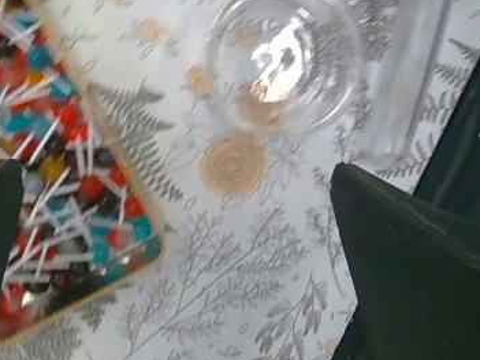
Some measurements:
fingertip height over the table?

The drop is 18.3 centimeters.

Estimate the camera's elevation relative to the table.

It's 33.1 centimeters up.

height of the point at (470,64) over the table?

Its height is 0.0 centimeters.

